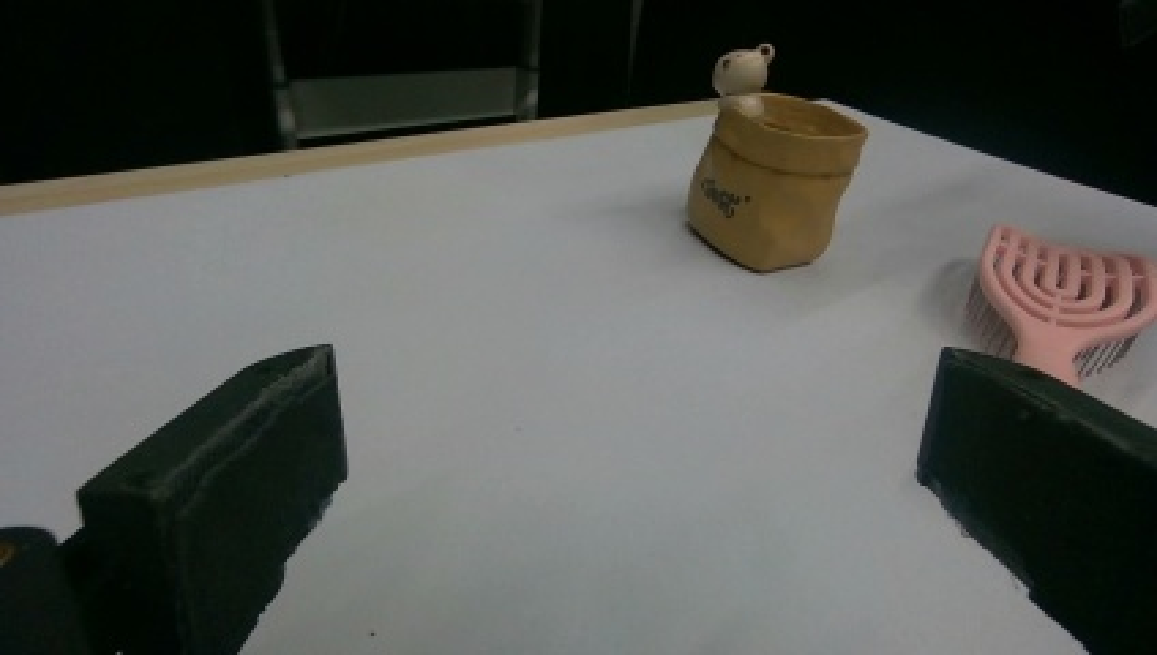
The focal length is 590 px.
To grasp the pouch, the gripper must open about 8 cm.
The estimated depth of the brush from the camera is 28 cm.
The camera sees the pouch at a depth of 30 cm.
